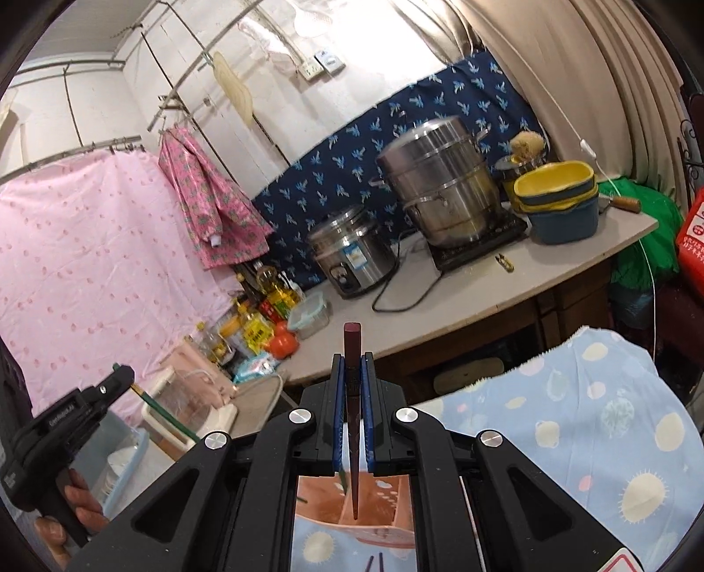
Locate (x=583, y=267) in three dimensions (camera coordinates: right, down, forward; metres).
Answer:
(0.477, -0.060, 0.416)

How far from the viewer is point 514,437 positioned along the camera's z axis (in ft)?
0.904

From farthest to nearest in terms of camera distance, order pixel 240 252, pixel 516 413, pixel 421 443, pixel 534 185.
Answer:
pixel 240 252 → pixel 534 185 → pixel 516 413 → pixel 421 443

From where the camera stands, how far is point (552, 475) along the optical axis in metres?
0.205

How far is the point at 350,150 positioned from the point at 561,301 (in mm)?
878

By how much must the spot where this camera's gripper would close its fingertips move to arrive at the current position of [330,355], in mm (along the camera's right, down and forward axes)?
(-64, 123, 589)

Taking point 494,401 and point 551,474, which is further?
point 494,401

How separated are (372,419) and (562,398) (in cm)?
34.7

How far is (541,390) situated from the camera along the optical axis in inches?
12.29

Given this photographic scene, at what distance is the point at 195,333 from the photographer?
92.7 cm

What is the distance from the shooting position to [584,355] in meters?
0.301

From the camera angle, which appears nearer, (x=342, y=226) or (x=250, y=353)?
(x=342, y=226)

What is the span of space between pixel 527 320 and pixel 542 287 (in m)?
0.220

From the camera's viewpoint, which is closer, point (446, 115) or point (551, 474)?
point (551, 474)

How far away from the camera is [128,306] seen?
69.1 cm

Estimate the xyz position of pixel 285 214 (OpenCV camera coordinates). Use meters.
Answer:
(-0.297, -0.352, 1.124)

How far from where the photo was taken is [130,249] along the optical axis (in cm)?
75.9

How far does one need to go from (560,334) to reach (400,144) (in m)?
0.712

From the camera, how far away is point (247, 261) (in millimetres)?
1212

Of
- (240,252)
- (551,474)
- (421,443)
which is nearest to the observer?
(421,443)

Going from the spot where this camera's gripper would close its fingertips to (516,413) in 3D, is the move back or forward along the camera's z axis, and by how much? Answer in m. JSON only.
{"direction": "forward", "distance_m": 0.174}

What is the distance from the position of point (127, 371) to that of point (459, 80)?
3.749 feet

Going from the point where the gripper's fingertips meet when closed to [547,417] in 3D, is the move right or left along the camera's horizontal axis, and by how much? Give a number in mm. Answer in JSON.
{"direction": "right", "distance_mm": 247}

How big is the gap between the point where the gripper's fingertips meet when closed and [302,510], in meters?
0.241

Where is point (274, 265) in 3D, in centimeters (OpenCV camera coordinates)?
(-38.5, -14.8, 128.1)

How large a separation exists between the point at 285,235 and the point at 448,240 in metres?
0.751

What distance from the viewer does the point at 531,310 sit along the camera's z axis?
62.4 cm
